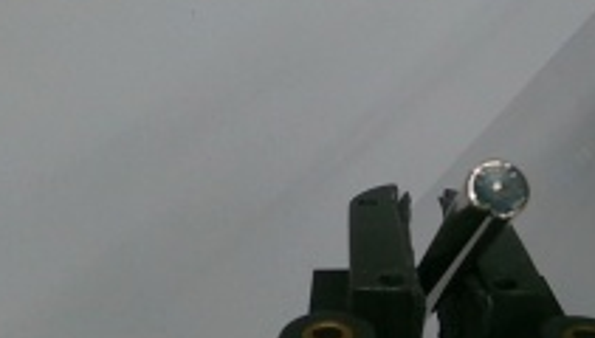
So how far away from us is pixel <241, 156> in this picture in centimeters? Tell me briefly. The distance from the camera to pixel <241, 156> is 23.5 centimetres.
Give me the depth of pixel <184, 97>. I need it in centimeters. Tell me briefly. The z-distance from the camera to pixel <184, 97> is 25.3 centimetres.
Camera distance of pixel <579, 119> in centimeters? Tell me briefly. Pixel <579, 119> has a depth from the camera of 22.1 centimetres.
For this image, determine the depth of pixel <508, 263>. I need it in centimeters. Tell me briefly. The range from the camera to pixel <508, 263> is 8.2 centimetres.
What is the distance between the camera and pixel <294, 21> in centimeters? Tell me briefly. Pixel <294, 21> appears at a camera distance of 26.7 centimetres.
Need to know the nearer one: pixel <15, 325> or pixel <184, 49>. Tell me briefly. Between pixel <15, 325> and pixel <184, 49>, the one closer to the camera is pixel <15, 325>.
